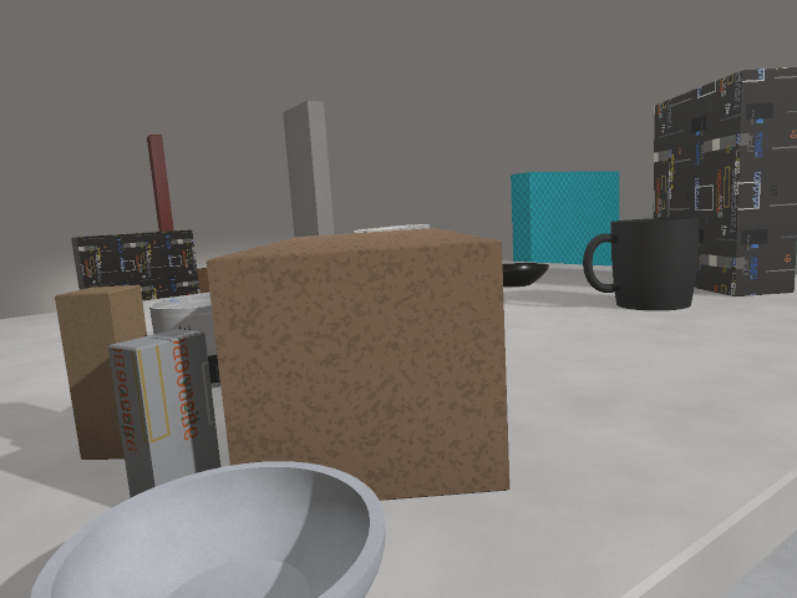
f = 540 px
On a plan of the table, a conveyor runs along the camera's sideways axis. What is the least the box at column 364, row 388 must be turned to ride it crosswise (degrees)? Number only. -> 2
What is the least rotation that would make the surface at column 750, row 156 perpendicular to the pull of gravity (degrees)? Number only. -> 90
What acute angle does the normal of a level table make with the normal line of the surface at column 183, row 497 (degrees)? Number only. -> 76
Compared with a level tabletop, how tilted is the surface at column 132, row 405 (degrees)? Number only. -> 90
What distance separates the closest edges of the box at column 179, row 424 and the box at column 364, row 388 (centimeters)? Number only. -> 1.2
